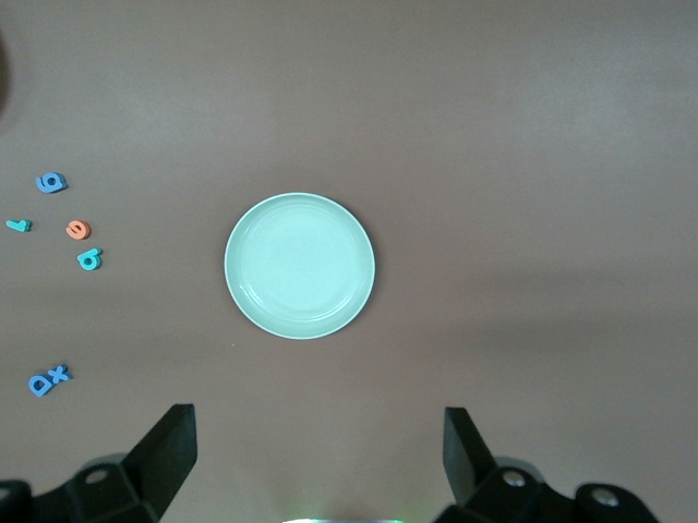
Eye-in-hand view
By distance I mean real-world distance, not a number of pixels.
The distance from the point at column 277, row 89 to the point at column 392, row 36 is 6.2 in.
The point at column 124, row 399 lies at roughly 24.8 in from the camera.
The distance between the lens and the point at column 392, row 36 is 20.5 in.
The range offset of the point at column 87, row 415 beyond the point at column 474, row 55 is 4.4 in.
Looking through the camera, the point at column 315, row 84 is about 21.0 in away.
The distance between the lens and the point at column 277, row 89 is 21.1 in.
